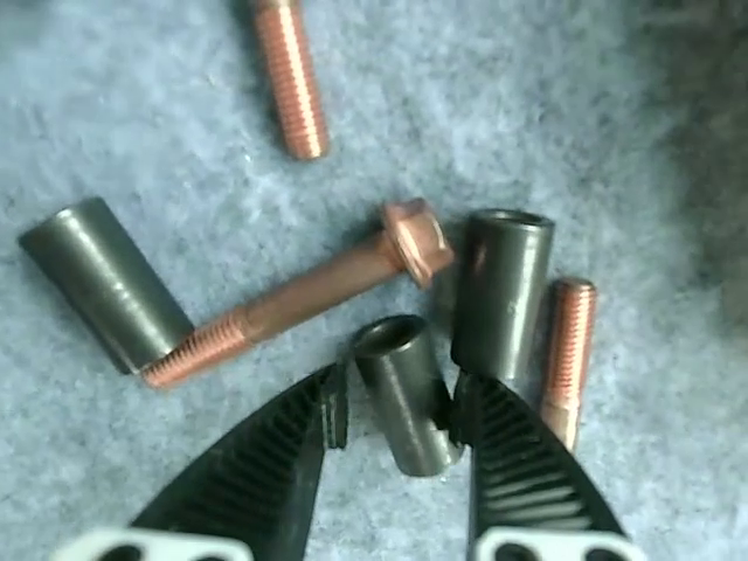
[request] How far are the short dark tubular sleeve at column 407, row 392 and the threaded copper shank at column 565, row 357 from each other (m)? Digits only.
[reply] 0.038
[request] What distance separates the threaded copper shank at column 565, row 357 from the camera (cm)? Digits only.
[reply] 12.3
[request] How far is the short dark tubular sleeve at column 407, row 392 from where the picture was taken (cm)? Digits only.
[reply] 11.4
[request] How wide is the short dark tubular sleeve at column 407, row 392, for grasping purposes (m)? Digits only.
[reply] 0.017
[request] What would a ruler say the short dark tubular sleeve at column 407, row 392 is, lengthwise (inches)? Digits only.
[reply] 1.5
